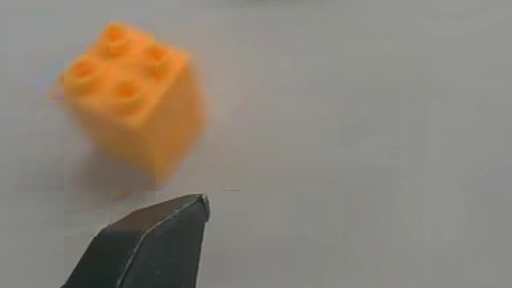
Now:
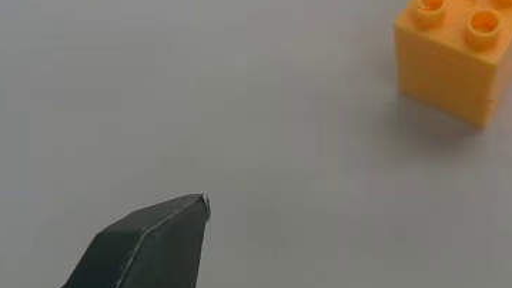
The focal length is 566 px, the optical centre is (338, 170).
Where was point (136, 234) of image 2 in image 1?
on the gripper
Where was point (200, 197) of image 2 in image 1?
on the gripper
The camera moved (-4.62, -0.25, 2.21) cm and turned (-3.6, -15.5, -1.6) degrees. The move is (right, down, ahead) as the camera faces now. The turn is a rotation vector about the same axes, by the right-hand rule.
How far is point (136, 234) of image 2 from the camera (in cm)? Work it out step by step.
In image 1: it moves with the camera, so can't triangulate
Depth by eye ≈ 7.2 cm
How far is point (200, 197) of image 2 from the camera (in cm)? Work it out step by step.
In image 1: it moves with the camera, so can't triangulate
Depth by eye ≈ 9.8 cm
